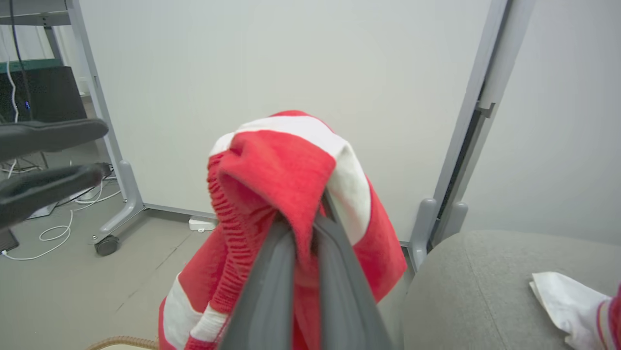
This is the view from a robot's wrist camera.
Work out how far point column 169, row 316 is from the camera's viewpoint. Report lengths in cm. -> Approximately 14.2 cm
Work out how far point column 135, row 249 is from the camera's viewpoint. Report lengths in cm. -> Approximately 74.9 cm
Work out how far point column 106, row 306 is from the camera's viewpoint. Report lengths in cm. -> Approximately 57.9 cm
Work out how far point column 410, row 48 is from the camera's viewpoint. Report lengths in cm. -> Approximately 48.6 cm
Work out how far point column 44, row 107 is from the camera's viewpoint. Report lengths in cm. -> Approximately 144.4 cm
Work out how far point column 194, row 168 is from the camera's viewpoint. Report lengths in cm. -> Approximately 73.0 cm
